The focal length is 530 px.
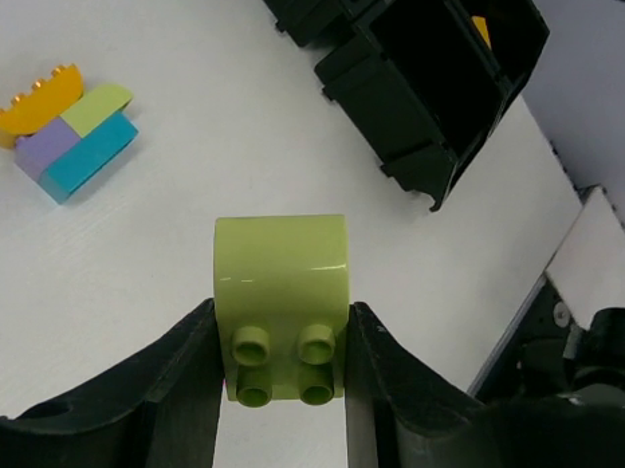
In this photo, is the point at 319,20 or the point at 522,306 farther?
the point at 522,306

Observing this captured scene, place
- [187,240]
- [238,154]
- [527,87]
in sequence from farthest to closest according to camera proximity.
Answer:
1. [527,87]
2. [238,154]
3. [187,240]

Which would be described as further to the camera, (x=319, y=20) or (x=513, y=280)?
(x=513, y=280)

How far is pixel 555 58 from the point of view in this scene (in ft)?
2.157

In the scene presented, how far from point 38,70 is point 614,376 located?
50.3 centimetres

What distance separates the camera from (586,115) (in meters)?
0.677

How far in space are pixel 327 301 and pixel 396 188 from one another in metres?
0.400

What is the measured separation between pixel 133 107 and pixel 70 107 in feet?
0.198

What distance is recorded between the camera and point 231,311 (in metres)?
0.119

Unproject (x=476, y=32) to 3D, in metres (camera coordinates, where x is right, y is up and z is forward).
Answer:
(0.148, 0.181, 0.479)

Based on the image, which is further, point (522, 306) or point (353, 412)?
point (522, 306)

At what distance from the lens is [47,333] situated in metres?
0.319

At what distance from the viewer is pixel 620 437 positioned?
3.2 cm

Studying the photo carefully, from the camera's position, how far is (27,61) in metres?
0.340

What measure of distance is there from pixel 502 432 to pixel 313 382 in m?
0.097

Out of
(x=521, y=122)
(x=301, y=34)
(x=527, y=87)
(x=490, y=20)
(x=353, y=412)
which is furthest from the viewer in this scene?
(x=527, y=87)

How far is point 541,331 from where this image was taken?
1.902ft

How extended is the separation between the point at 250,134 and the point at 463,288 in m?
0.268

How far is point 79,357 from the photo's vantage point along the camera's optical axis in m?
0.327

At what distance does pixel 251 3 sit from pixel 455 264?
312 mm

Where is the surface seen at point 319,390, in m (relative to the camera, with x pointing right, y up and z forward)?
(0.002, -0.040, 0.133)

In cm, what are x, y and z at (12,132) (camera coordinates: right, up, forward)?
(-17.4, 5.9, 30.0)

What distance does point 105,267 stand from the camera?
345 millimetres
